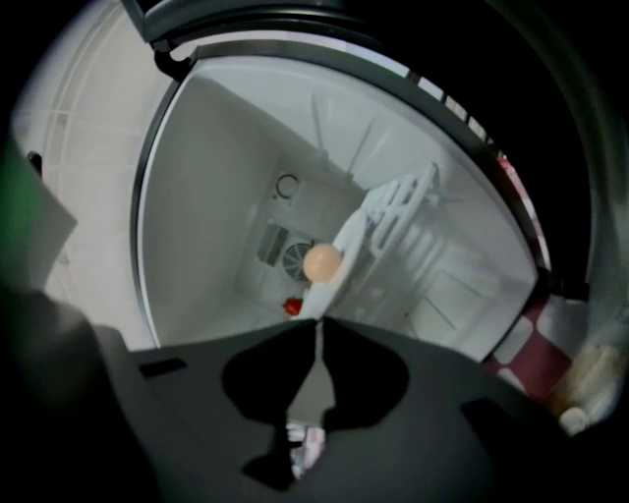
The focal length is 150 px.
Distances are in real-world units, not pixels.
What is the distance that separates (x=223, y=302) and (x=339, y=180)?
354mm

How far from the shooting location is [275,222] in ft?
0.920

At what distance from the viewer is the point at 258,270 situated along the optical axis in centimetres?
31.1

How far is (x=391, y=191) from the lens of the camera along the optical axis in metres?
0.131

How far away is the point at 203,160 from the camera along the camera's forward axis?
0.115 m

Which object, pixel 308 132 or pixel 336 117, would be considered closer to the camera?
pixel 336 117

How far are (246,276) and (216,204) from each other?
19.7cm

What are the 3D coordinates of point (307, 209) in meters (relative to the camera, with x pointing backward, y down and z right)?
(-0.270, -0.072, -0.020)

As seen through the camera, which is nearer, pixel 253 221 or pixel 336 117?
pixel 336 117

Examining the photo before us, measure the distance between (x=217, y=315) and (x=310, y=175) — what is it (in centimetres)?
33.8

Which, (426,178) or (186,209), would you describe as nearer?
(426,178)

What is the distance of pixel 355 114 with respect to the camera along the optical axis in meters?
0.072

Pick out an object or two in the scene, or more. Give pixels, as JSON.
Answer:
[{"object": "egg", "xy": [323, 262]}]

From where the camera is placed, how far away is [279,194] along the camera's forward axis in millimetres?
265

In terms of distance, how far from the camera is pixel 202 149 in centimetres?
10.7

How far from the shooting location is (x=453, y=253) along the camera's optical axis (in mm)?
221

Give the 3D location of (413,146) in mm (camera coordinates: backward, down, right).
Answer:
(-73, -64, 60)

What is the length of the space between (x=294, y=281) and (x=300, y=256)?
0.063 m
